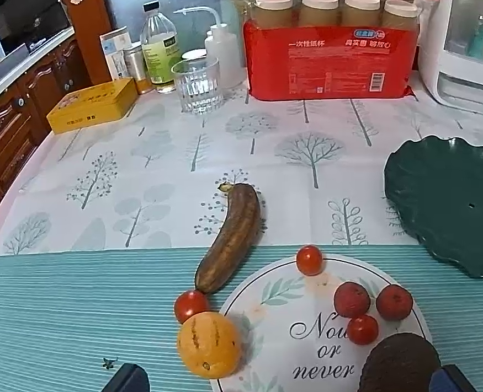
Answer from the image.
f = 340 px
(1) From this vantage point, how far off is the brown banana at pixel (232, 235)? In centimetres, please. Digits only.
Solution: 33
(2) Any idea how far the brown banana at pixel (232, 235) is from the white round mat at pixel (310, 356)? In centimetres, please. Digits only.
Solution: 14
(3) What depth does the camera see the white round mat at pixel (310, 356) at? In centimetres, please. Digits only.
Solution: 26
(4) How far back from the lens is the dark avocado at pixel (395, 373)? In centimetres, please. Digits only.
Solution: 20
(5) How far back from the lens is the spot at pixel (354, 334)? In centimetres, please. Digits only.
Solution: 26
